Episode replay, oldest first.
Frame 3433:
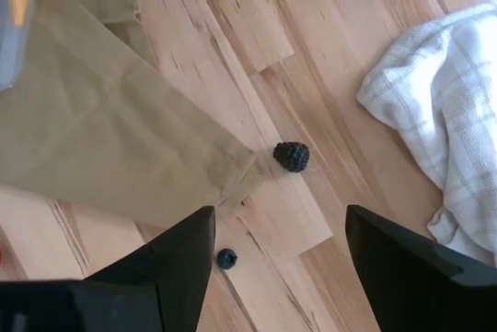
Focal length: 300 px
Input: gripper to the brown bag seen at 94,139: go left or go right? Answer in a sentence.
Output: I'd say left.
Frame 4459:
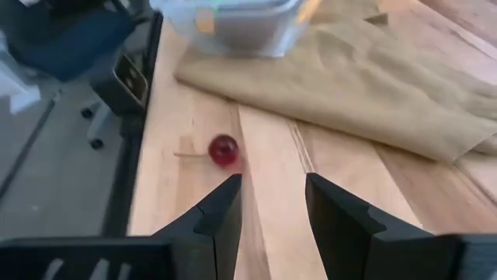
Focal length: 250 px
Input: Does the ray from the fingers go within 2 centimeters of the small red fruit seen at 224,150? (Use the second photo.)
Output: nope
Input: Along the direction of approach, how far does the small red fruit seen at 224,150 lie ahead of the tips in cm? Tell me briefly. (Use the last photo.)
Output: 7.5 centimeters along the approach axis.
